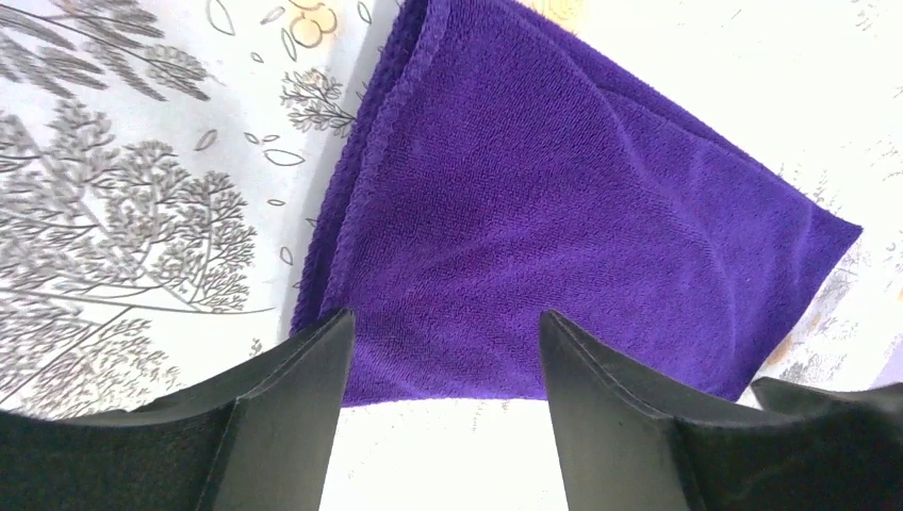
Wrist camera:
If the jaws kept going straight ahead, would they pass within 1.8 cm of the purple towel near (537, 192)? No.
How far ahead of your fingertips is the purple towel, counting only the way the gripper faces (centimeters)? Around 6.0 cm to go.
